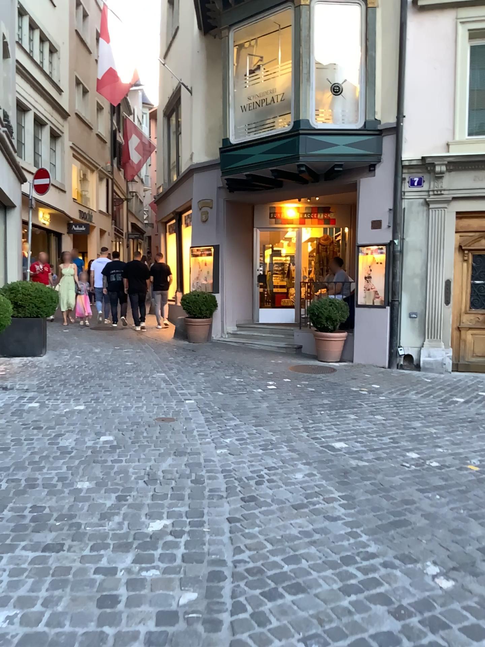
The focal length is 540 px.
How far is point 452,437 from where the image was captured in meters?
4.57

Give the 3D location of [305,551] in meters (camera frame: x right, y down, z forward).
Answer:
(0.30, 1.11, 2.54)

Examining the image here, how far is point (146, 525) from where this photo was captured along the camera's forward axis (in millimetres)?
2793

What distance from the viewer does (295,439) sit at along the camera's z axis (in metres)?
4.38

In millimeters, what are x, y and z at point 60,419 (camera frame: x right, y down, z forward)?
(-1562, 890, 4648)

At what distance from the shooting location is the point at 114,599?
7.04 ft

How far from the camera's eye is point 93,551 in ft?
8.23

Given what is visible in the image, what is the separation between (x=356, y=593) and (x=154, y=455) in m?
2.03

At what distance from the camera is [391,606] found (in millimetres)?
2127

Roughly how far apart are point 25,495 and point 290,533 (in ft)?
5.09

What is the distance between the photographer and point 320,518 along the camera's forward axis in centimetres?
291

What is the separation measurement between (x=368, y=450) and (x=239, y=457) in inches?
40.6

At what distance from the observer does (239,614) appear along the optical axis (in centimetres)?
207

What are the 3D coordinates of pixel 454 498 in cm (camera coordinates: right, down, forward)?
(129, 110, 325)

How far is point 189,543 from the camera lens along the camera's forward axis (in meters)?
2.61
